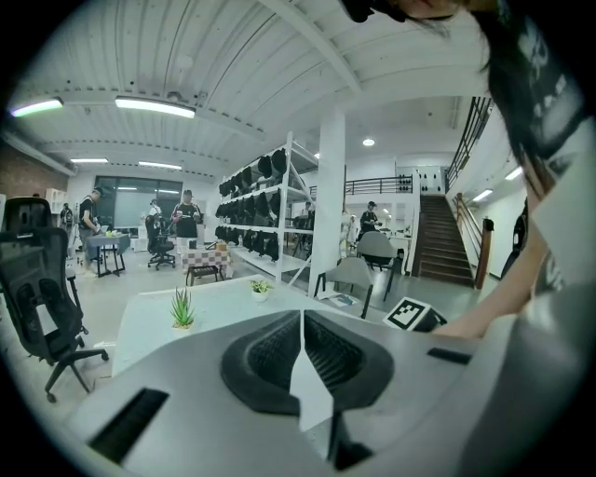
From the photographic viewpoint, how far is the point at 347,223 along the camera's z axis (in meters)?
1.75

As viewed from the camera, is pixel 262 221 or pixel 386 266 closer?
pixel 386 266

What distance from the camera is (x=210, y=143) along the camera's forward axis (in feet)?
8.74

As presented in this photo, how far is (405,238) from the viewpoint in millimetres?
2514

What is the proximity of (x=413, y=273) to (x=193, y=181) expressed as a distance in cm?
689.3

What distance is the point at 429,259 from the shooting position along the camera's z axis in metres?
2.34

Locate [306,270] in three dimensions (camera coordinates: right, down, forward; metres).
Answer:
(0.143, 0.611, 2.751)

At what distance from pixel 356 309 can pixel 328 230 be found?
0.85 meters

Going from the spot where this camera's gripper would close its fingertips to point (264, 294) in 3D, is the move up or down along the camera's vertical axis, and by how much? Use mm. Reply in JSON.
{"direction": "down", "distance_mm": 150}

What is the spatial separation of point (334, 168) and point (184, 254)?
2.09 metres

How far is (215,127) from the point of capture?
2091 millimetres

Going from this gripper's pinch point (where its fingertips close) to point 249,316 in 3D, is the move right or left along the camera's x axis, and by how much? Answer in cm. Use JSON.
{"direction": "left", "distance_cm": 16.9}

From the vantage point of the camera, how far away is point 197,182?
4.12 metres

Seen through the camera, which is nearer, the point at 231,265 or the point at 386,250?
the point at 386,250

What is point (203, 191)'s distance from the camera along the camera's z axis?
430.7 cm

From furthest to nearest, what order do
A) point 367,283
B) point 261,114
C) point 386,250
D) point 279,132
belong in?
1. point 279,132
2. point 261,114
3. point 386,250
4. point 367,283

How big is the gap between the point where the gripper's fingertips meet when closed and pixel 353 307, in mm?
1153

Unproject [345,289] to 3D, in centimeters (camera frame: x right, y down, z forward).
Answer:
(60.7, 66.1, 177.6)

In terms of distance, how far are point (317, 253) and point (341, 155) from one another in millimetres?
1225

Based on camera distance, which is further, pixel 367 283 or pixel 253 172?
pixel 253 172

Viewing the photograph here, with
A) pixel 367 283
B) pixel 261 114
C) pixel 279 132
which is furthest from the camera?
pixel 279 132

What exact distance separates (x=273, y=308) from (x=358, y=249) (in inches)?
55.53

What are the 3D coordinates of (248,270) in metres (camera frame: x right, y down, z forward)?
(-0.975, 0.582, 2.542)

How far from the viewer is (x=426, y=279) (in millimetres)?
2269

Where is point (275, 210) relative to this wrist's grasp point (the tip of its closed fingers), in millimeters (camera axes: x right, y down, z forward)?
(-236, -333, 1172)

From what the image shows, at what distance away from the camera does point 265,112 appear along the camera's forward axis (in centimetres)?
182.9

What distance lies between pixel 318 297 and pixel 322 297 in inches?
1.35
